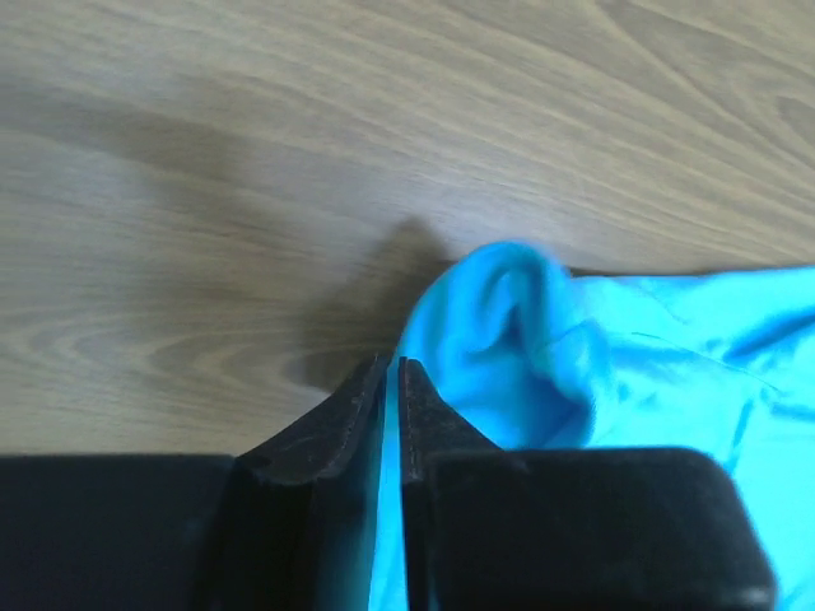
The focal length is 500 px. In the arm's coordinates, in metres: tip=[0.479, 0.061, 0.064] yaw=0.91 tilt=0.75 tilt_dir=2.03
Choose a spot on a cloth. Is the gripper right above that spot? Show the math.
Cloth: pixel (553, 359)
Going straight down, the gripper lands at: (349, 329)
Offset right in the image: about 0.061 m
Offset up in the image: about -0.006 m
Image right, in the arm's axes = (cos(yaw), sin(yaw)) = (cos(0.91), sin(0.91)) = (0.614, 0.790)
Image up, in the arm's axes = (-sin(yaw), cos(yaw)) = (-0.790, 0.614)
Move = offset right * image right + offset up * image up = 0.061 * (0.614, 0.790) + (-0.006) * (-0.790, 0.614) = (0.042, 0.045) m
Goal = tip + move = (0.479, 0.061) + (0.042, 0.045) = (0.521, 0.106) m
Length of the move = sqrt(0.042^2 + 0.045^2) = 0.062 m
Lined up (within 0.02 m)? 0.062 >= 0.02, so no
